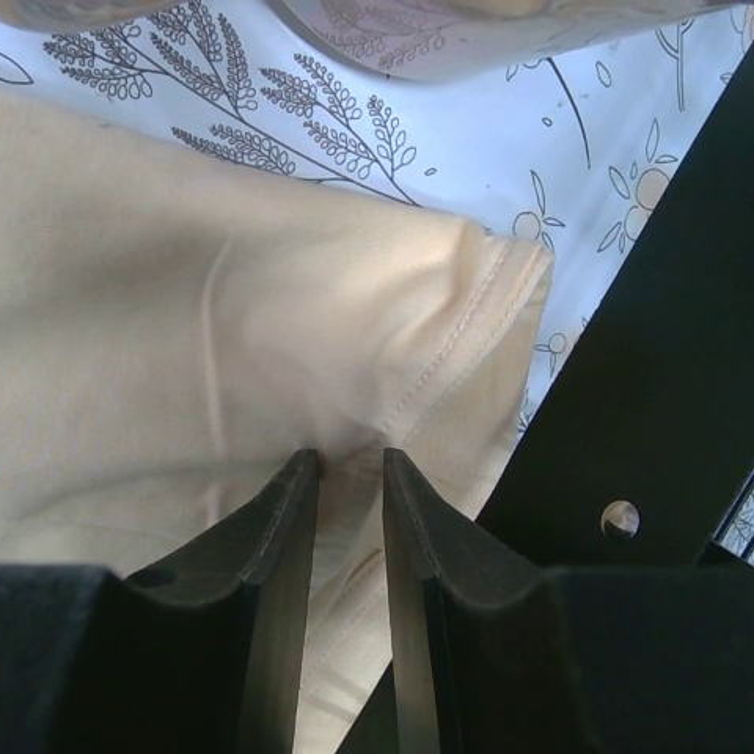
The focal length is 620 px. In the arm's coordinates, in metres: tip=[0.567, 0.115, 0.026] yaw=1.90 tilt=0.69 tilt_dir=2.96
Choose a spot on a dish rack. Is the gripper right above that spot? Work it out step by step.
Dish rack: pixel (668, 314)
Where the gripper would land: (348, 463)
Offset right in the picture ≈ 0.057 m
Offset up in the picture ≈ 0.038 m
Picture right, in the arm's axes = (cos(yaw), sin(yaw)) = (cos(1.90), sin(1.90)) = (-0.323, 0.946)
Picture up, in the arm's axes = (-sin(yaw), cos(yaw)) = (-0.946, -0.323)
Move = offset right * picture right + offset up * picture up = 0.057 * (-0.323, 0.946) + 0.038 * (-0.946, -0.323) = (-0.054, 0.042) m
Target = tip + move = (0.567, 0.115) + (-0.054, 0.042) = (0.513, 0.157) m
Length of the move = sqrt((-0.054)^2 + 0.042^2) = 0.068 m
Lined up (within 0.02 m)? 0.068 >= 0.02, so no
